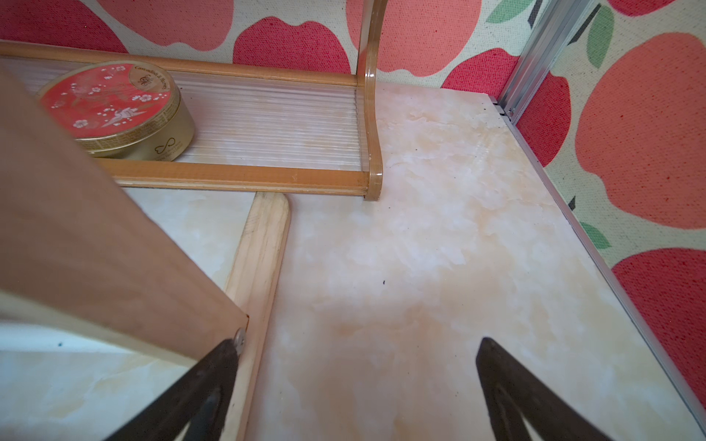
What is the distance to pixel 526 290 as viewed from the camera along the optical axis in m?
0.20

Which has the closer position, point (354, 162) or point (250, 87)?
point (354, 162)

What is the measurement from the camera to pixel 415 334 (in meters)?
0.17

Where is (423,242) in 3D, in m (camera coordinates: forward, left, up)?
(0.211, -0.059, -0.024)

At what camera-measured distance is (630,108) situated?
287 mm

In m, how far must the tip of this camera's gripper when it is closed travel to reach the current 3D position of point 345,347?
0.07

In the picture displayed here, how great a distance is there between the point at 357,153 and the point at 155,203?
0.18 m

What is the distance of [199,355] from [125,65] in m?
0.27

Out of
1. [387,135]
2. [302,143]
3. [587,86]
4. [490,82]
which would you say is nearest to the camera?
[302,143]

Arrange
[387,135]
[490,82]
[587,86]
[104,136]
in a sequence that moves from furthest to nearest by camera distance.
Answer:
[490,82] → [587,86] → [387,135] → [104,136]

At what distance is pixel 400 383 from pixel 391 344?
2.0 cm

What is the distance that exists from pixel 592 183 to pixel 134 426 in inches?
17.75

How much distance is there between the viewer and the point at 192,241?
0.19m

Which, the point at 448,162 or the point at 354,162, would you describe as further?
the point at 448,162

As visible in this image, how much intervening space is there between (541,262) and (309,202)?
8.22 inches

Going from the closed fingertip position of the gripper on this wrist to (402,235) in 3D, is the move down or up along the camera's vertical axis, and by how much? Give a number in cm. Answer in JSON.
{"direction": "up", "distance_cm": 3.2}

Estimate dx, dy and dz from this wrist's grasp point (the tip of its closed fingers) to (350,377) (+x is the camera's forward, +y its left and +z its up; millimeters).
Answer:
(50, 3, -40)

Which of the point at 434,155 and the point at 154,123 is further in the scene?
the point at 434,155

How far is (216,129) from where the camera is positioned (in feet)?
0.84

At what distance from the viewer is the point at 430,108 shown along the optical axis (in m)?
0.34

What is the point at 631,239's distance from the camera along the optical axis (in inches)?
10.85

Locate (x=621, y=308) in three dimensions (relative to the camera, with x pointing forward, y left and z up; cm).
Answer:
(19.9, -21.5, -7.2)

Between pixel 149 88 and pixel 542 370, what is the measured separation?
36.5 cm

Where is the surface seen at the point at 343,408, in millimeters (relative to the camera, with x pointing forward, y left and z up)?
(136, 6, -101)

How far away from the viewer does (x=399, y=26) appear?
0.36 metres

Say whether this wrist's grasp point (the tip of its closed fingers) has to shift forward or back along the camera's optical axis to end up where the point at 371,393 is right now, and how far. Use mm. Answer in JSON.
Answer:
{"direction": "forward", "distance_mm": 47}

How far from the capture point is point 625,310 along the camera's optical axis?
200 millimetres
